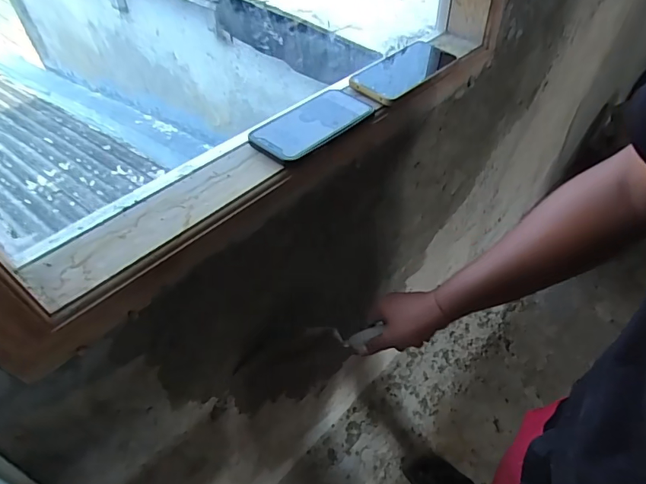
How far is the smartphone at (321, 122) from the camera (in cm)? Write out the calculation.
Edges: (261, 152), (362, 97)
Physical size across the view ≈ 13.9 cm
Size in the image = √((362 − 261)² + (152 − 97)²) = 115 px
Focal length ≈ 440 px
Distance = focal length × physical size / size in the image = 440 × 13.9 / 115 = 53.2 cm
